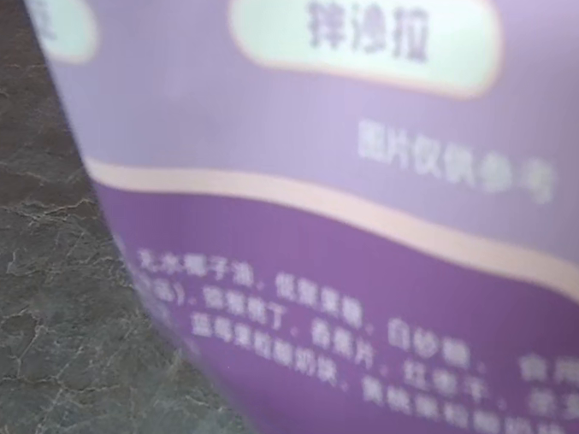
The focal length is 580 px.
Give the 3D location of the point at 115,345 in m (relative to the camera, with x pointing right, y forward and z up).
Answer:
(-0.060, 0.256, -0.044)

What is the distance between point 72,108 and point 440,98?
49 millimetres

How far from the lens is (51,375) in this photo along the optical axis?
0.259m

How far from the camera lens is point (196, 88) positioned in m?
0.068

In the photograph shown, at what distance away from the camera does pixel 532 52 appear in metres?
0.045

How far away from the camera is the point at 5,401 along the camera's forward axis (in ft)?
0.853

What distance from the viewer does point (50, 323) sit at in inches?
11.04

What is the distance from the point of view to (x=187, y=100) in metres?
0.070

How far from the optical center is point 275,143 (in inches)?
2.56

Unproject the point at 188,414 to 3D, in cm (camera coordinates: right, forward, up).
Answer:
(-2.9, 21.8, -6.0)

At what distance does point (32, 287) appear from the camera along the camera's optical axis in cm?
30.3

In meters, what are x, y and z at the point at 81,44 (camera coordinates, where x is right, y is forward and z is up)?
(-0.022, 0.076, 0.019)

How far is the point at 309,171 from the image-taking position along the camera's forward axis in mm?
63

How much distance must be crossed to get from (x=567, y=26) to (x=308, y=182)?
31 mm
